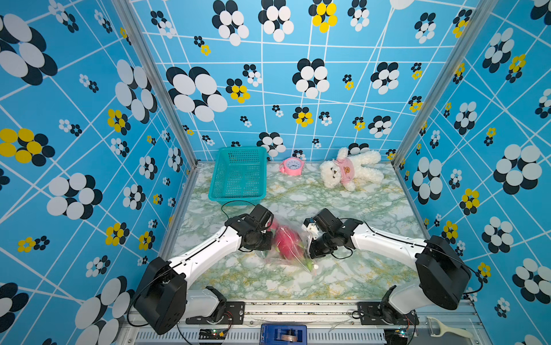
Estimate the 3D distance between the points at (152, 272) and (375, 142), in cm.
113.4
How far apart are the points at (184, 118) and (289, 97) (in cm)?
52.9
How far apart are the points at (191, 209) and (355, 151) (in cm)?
94.2
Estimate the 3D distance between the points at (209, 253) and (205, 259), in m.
0.017
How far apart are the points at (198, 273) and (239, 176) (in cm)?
73.1
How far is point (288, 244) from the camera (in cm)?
81.0
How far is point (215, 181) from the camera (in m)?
1.037
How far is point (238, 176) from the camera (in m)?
1.159
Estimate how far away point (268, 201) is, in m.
1.065
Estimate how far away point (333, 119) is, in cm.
106.6
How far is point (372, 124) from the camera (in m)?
1.080
